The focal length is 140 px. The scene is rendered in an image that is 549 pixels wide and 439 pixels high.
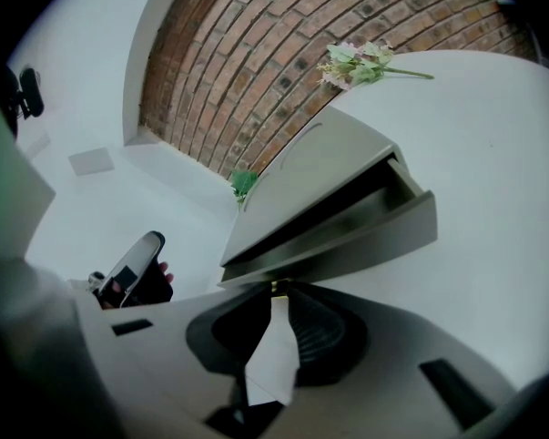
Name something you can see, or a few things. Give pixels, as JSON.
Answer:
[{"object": "drawer", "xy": [348, 241]}]

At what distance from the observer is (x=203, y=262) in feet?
1.95

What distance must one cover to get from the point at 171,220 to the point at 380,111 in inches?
31.53

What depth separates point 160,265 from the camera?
178mm

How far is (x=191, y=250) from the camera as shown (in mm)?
587

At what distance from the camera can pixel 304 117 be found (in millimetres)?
394

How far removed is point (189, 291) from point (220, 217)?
0.36 metres

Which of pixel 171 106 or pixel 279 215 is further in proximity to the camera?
pixel 171 106

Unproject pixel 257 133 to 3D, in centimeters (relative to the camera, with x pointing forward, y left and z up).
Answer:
(46.7, 6.8, 32.7)

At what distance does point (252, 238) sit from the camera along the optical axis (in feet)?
0.47

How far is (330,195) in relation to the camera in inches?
3.43

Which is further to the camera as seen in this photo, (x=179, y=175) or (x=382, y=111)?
(x=179, y=175)

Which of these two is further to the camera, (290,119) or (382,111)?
(290,119)

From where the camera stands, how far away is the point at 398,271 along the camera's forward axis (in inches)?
2.49

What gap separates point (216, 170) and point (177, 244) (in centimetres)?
39.9

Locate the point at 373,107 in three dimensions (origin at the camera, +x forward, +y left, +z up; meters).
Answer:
(0.146, -0.154, 0.174)

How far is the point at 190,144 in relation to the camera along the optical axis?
53.8cm

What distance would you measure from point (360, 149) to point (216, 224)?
2.213 ft
